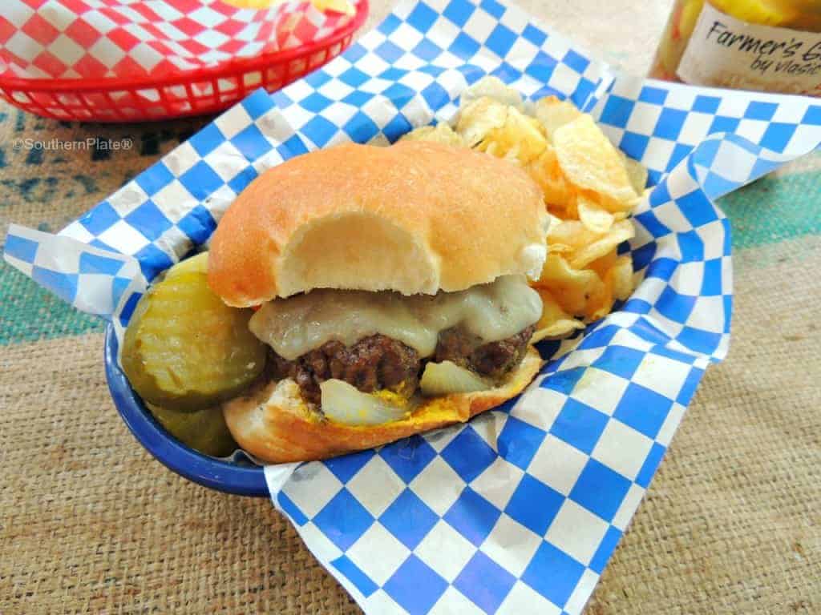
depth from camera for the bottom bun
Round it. From the viewpoint of this photo, the bottom bun is 0.23 m away.
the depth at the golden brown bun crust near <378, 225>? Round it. The distance between the lens and the golden brown bun crust near <378, 225> is 0.23 m.
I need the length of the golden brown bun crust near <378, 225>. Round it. End to end, the golden brown bun crust near <378, 225> spans about 0.10 m.
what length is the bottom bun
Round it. The real-world length of the bottom bun comes to approximately 0.09 m.
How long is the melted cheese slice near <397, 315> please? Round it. At its longest, the melted cheese slice near <397, 315> measures roughly 0.09 m.
